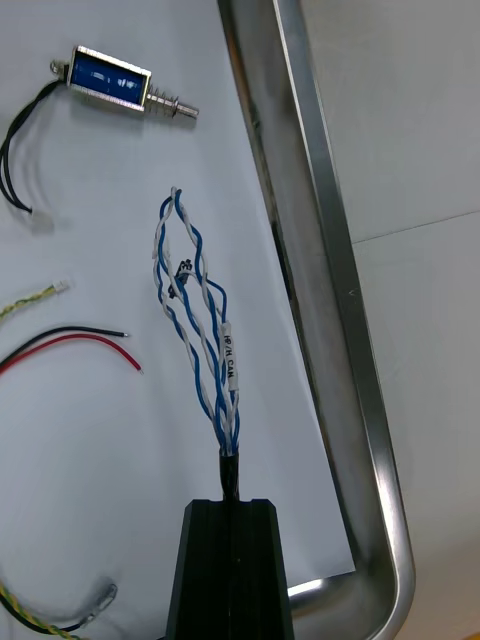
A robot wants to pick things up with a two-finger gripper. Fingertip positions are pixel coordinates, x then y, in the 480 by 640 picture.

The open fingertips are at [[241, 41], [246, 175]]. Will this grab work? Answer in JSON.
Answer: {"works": false, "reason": "misses"}

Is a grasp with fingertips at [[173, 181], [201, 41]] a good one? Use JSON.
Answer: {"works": false, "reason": "slips"}

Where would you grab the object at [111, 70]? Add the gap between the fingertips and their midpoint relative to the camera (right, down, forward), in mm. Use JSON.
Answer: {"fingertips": [[120, 143], [137, 50]], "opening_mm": 39, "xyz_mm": [-43, -94, 164]}

